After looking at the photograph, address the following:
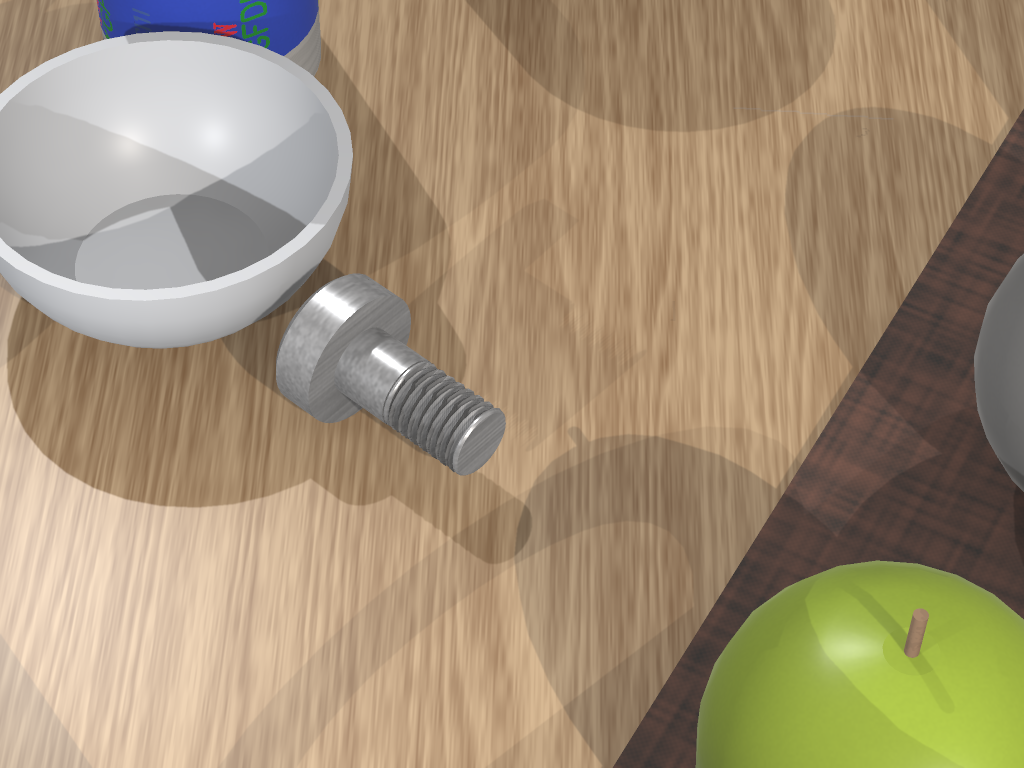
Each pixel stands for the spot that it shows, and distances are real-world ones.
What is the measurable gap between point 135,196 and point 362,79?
0.067 m

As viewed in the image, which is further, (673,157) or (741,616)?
(673,157)

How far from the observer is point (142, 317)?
457 millimetres

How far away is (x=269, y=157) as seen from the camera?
1.675 ft

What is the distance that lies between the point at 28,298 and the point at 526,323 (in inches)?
4.20

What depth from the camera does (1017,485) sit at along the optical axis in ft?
1.467

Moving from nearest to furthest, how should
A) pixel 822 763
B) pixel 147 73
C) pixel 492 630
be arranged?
pixel 822 763 → pixel 492 630 → pixel 147 73

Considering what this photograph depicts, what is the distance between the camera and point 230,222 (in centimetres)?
51.1

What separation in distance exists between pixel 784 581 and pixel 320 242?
0.117m

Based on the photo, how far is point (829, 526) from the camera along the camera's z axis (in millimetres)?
459

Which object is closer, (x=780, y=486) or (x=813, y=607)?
(x=813, y=607)

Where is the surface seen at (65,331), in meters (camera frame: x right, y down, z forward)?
(-0.097, -0.011, 0.494)

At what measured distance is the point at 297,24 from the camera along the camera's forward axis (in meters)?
0.530

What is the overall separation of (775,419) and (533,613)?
0.236 feet

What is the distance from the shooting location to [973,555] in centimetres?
45.5

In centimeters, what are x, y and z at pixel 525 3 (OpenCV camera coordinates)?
(0.3, -9.5, 56.9)

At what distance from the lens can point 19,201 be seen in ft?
1.627
